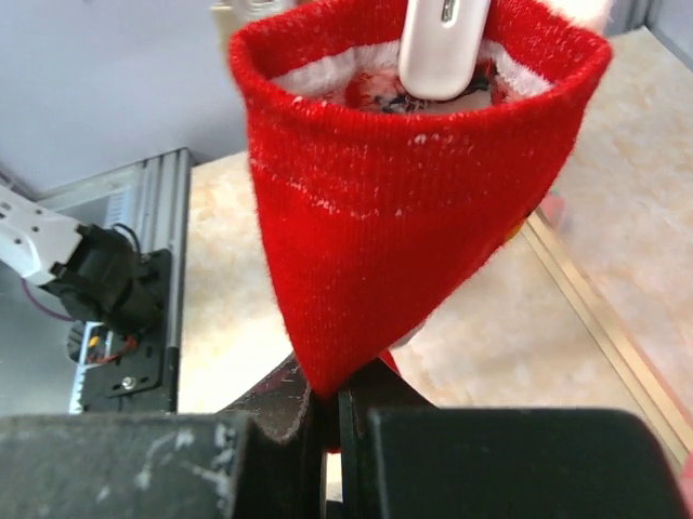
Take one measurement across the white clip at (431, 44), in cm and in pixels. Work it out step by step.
True size ~ 1.5 cm
Endpoints: (401, 39), (477, 53)
Size in pixels = sqrt((477 - 401)**2 + (53 - 39)**2) = 77 px
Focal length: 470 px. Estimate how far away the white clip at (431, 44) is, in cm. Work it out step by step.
Distance = focal length * true size / size in pixels = 470 * 1.5 / 77 = 9.2 cm
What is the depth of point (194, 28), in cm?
63.0
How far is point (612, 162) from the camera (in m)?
0.55
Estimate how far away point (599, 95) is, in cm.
61.2
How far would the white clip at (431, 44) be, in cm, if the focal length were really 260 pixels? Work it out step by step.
Distance = focal length * true size / size in pixels = 260 * 1.5 / 77 = 5.1 cm
